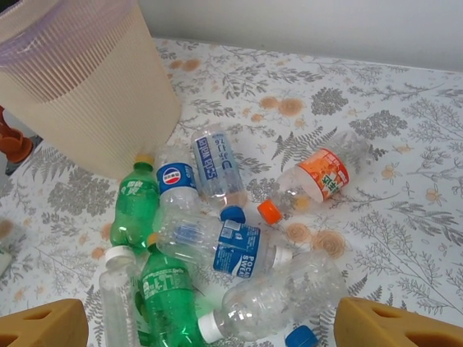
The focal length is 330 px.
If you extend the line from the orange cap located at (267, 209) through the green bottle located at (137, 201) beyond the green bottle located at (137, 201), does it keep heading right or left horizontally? Left
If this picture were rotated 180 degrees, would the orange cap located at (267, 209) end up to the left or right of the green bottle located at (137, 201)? Left
